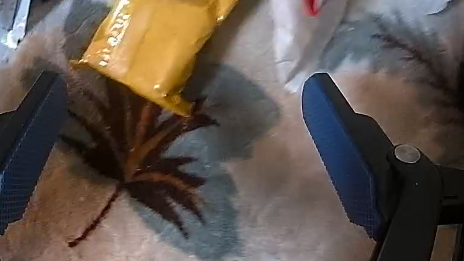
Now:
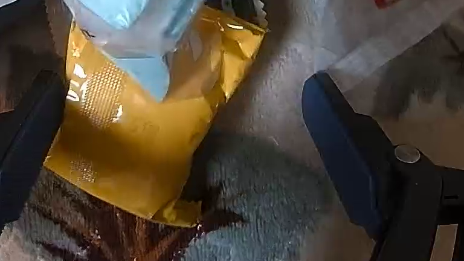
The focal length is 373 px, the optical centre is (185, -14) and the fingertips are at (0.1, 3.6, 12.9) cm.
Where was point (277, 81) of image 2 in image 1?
[254, 34]
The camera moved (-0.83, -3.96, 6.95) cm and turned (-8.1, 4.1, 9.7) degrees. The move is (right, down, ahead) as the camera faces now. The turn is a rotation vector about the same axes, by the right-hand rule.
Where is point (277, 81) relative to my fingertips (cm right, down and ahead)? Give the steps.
Same point in image 1: (254, 34)
Lens distortion: small
Corrected for the turn = (254, 34) rotated by (8.1, -4.1, -9.7) degrees = (229, -29)
Parallax in y = -29 − 81 = -110 px
Pixels from centre = -29 − (-14) = -15 px
Depth = (focal length × move down − pixels from centre × move ahead) ÷ parallax = (373 × (-3.96) − (-15) × 6.95) ÷ (-110) = (-1477.08 − (-104.25)) ÷ (-110) = -1372.83 ÷ (-110) = 12.5 cm
Right of the camera ≈ 3.2 cm
Down from the camera ≈ 3.4 cm
From the fingertips = (right, down, depth) − fingertips = (3.2, 3.4, 12.5) − (0.1, 3.6, 12.9) = (3.1, -0.2, -0.4) cm
Would the fingertips close on that exact spot? maybe
